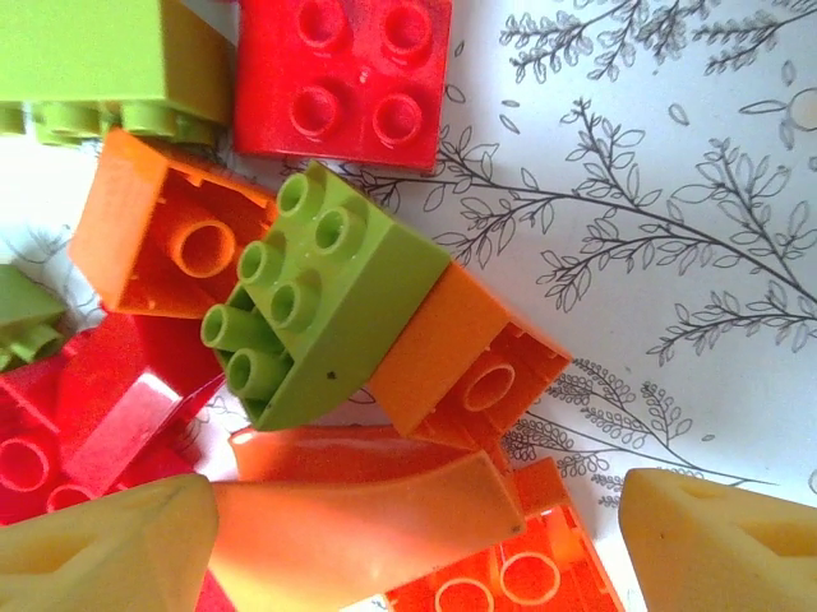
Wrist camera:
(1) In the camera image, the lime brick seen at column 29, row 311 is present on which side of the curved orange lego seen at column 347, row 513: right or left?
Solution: Left
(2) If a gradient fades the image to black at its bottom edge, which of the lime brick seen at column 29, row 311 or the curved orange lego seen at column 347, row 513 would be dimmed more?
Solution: The curved orange lego
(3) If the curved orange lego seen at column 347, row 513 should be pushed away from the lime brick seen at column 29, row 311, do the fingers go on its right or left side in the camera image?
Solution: Left
